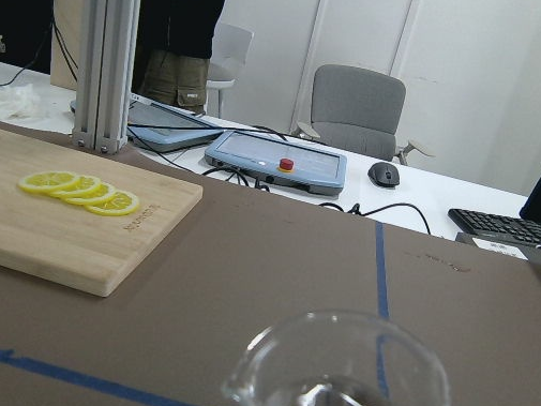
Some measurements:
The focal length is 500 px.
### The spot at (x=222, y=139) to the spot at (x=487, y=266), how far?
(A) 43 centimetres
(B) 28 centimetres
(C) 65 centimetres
C

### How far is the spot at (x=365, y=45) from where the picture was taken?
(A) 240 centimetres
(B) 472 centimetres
A

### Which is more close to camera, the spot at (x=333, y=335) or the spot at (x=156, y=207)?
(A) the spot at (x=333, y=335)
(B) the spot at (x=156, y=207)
A

